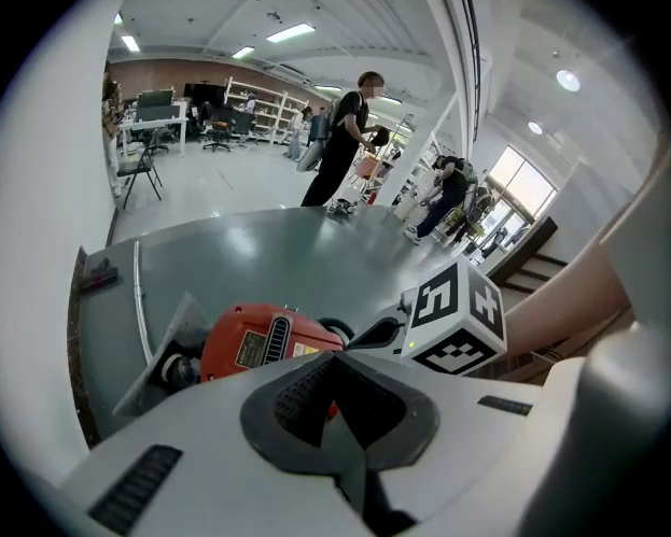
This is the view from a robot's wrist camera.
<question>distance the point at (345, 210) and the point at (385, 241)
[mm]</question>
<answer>~569 mm</answer>
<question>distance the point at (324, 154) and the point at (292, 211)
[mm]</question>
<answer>~714 mm</answer>
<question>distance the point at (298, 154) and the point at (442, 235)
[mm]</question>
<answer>~4505 mm</answer>
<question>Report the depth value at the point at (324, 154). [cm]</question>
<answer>~148.5 cm</answer>
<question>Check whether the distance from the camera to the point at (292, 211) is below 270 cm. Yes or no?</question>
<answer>Yes</answer>
